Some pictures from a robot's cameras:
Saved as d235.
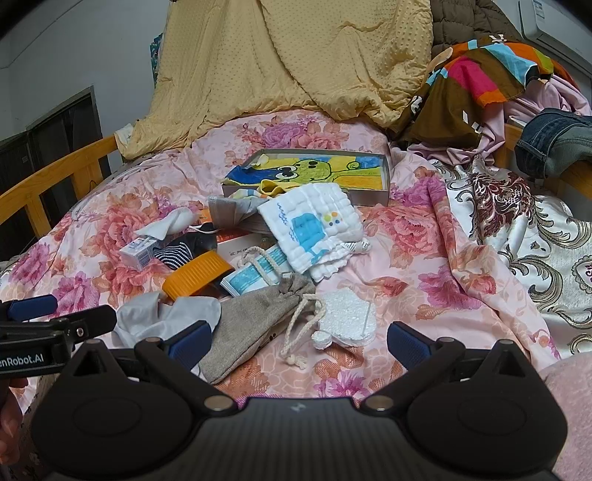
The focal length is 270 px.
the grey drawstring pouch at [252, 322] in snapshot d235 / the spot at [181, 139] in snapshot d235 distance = 82.0 cm
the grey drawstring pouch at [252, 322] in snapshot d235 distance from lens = 26.3 cm
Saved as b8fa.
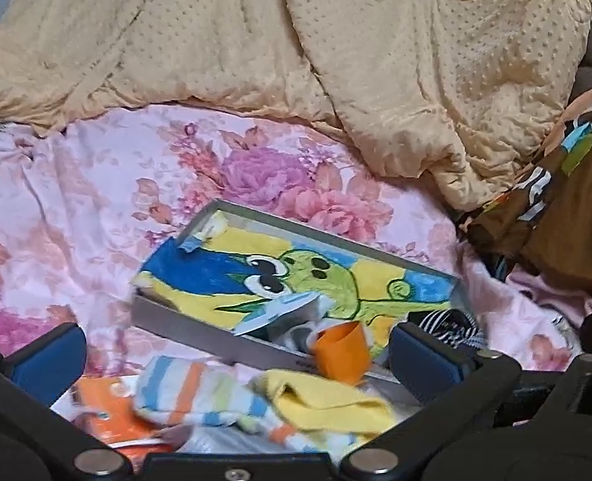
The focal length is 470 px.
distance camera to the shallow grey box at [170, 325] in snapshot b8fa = 40.6 cm
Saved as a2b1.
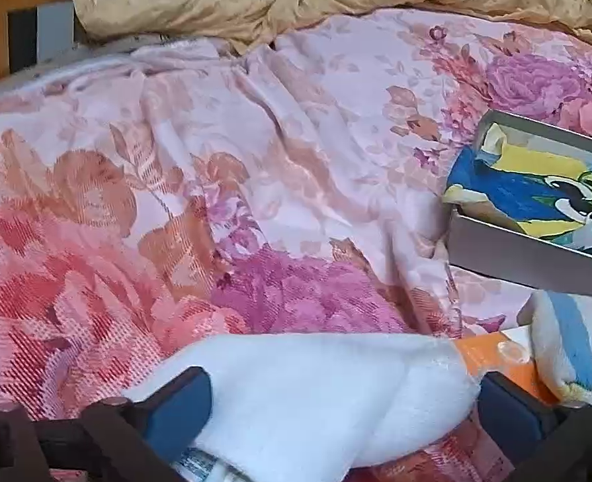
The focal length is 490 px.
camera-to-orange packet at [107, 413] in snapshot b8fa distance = 27.1 cm
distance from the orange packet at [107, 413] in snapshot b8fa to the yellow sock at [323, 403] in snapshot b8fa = 13.9 cm
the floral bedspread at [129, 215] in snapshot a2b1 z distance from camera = 23.5 cm
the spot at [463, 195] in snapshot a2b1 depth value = 29.5 cm
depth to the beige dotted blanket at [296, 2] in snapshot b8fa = 81.0 cm
